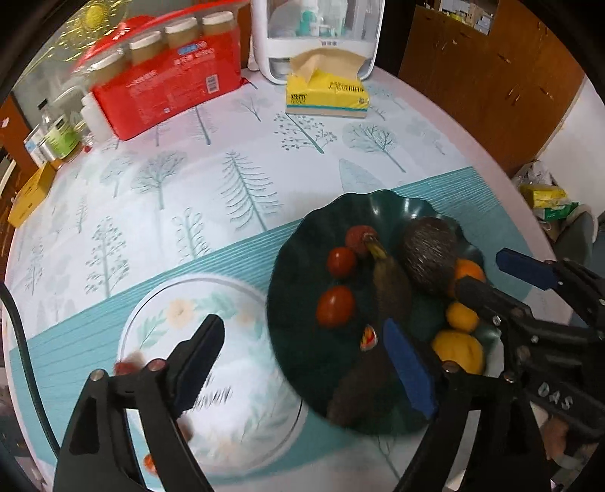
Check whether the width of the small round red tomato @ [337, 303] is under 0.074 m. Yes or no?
Yes

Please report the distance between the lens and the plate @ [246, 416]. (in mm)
Roughly 164 mm

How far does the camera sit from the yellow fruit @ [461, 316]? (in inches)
Roughly 6.9 in

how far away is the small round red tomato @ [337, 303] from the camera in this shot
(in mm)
Roughly 177 mm

